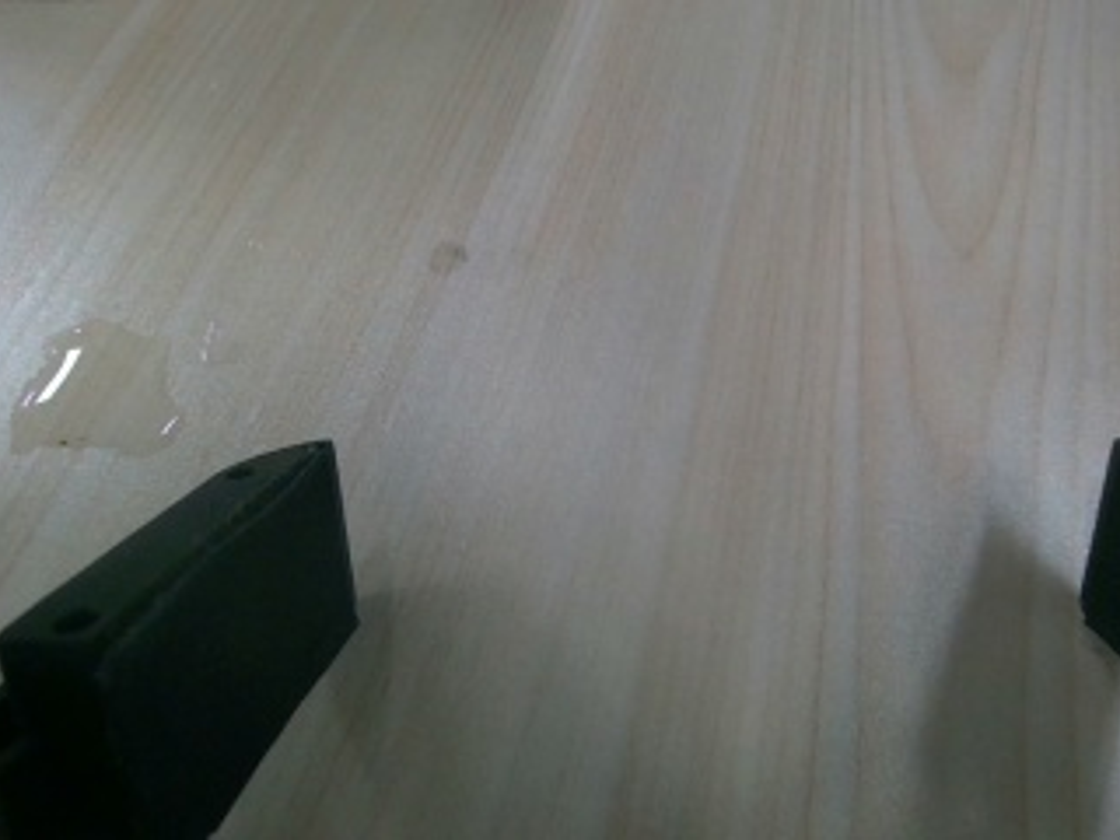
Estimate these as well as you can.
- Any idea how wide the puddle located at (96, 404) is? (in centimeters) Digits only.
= 2
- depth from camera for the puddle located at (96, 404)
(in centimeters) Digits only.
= 11
